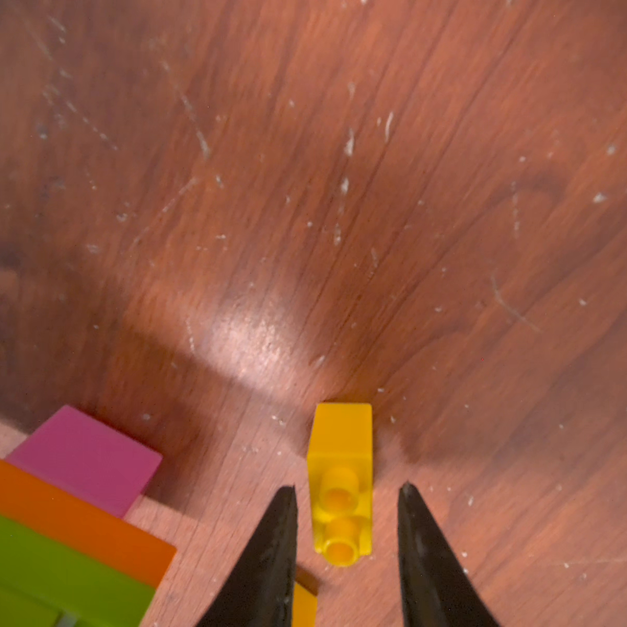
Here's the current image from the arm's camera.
Q1. Side offset from my fingertips to the small yellow brick seen at (341,450)?
A1. 0.3 cm to the left

Q2. Up or down, and how much, to bring the fingers in line with the small yellow brick seen at (341,450) in the wrist camera picture?
A2. 2.1 cm up

